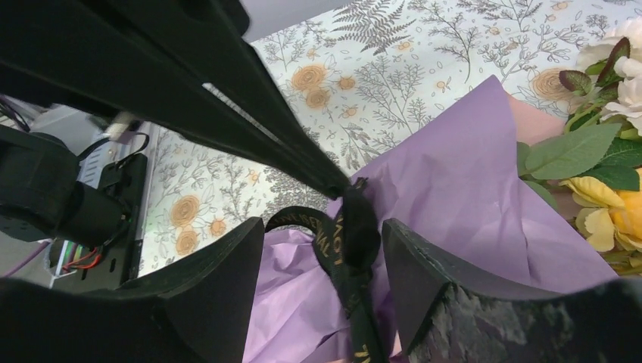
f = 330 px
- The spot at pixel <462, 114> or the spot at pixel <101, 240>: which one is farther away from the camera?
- The spot at pixel <101, 240>
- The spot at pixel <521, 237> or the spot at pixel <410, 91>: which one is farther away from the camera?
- The spot at pixel <410, 91>
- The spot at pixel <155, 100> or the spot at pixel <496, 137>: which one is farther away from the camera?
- The spot at pixel <496, 137>
